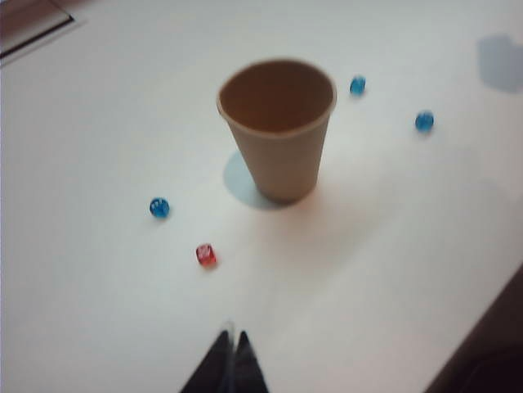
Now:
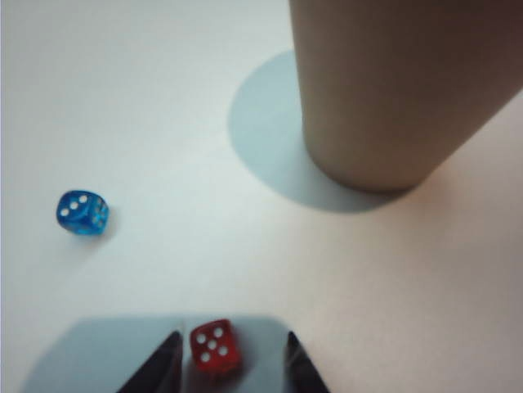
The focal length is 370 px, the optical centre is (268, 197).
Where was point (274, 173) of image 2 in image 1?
[242, 194]
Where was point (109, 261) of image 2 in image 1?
[168, 228]
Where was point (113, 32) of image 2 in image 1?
[176, 128]
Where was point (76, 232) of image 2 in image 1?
[155, 215]
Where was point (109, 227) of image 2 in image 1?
[169, 214]
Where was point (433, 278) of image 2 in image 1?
[303, 239]
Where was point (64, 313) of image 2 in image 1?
[149, 247]
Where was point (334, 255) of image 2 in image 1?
[263, 229]
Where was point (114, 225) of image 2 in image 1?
[171, 213]
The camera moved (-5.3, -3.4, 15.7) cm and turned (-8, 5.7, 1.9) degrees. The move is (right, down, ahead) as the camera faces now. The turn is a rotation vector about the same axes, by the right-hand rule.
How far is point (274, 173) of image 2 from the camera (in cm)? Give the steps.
In image 1: (242, 194)
Lens distortion: small
Without the rotation = (242, 194) rotated by (8, -5.7, -1.9) degrees = (203, 143)
Parallax in x = 203 − 274 = -71 px
Pixels from centre = 203 − 268 = -65 px
Depth = (focal length × move right − pixels from centre × move ahead) ÷ parallax = (370 × (-5.3) − (-65) × 15.7) ÷ (-71) = (-1961 − (-1020.5)) ÷ (-71) = -940.5 ÷ (-71) = 13.2 cm
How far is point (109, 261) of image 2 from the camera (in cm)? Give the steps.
In image 1: (168, 228)
Lens distortion: small
Without the rotation = (168, 228) rotated by (8, -5.7, -1.9) degrees = (128, 180)
Parallax in y = 180 − 261 = -81 px
Pixels from centre = 180 − 197 = -17 px
Depth = (focal length × move down − pixels from centre × move ahead) ÷ parallax = (370 × (-3.4) − (-17) × 15.7) ÷ (-81) = (-1258 − (-266.9)) ÷ (-81) = -991.1 ÷ (-81) = 12.2 cm
